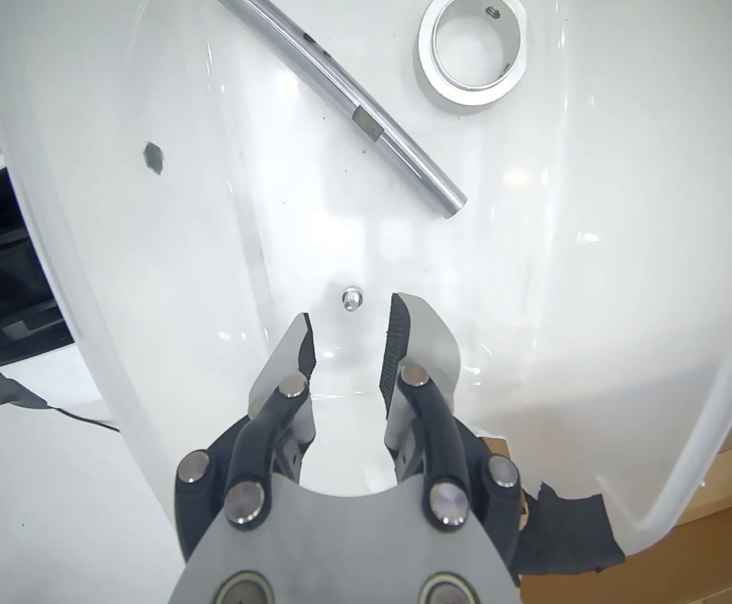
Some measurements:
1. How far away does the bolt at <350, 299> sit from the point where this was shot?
It's about 17.3 centimetres away.
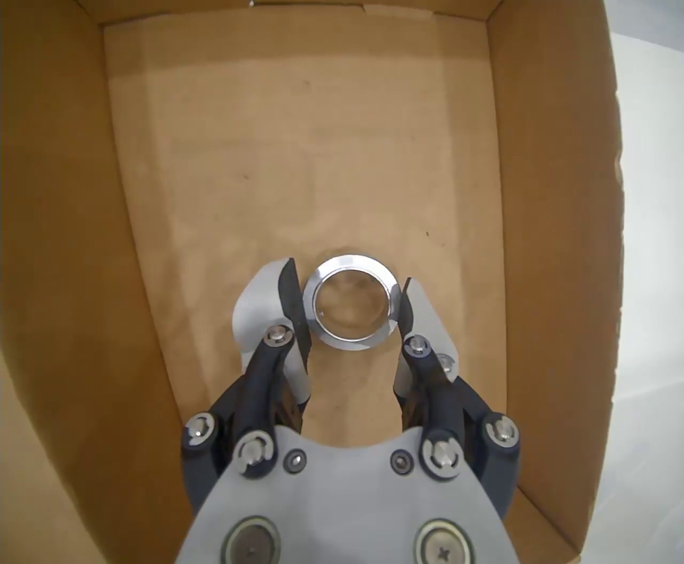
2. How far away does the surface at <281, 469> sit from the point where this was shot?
It's about 5.7 centimetres away.
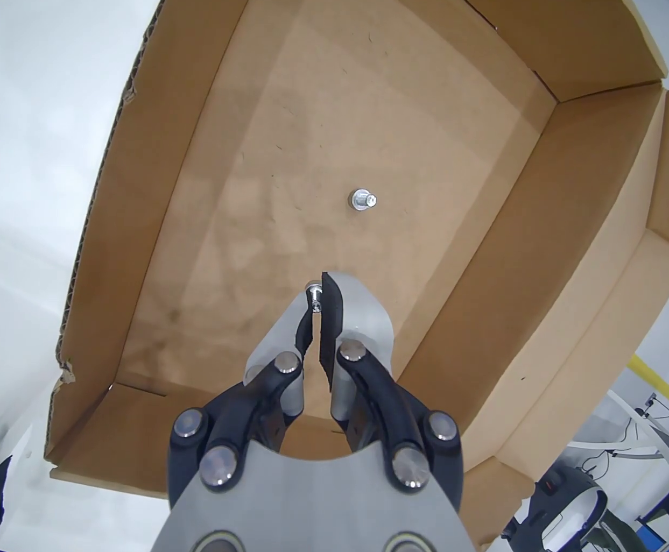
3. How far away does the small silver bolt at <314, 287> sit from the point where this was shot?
It's about 12.6 centimetres away.
